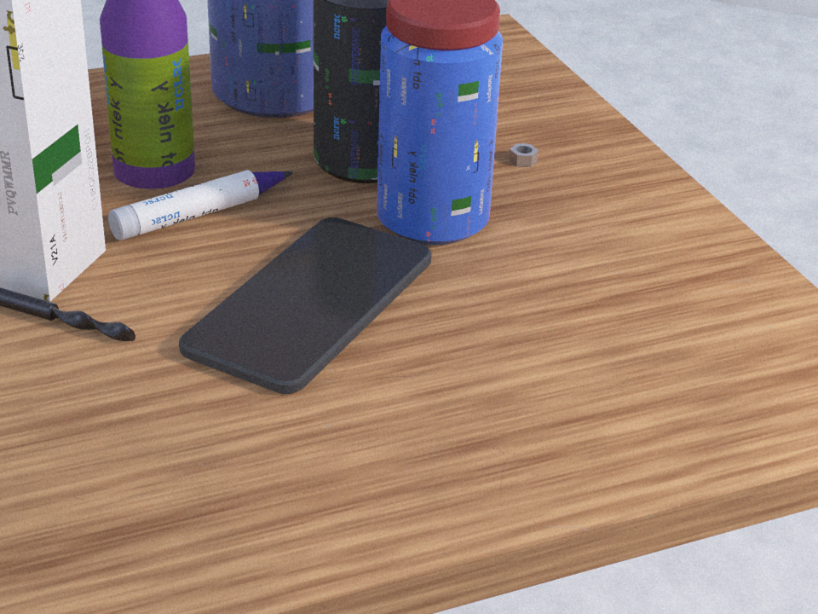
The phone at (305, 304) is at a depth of 781mm.
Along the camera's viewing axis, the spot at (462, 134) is 807mm out.
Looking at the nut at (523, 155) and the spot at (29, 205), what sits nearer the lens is the spot at (29, 205).
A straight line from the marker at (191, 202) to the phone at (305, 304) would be 120mm long.
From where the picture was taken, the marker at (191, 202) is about 854mm away.
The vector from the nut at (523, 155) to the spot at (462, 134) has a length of 130mm.
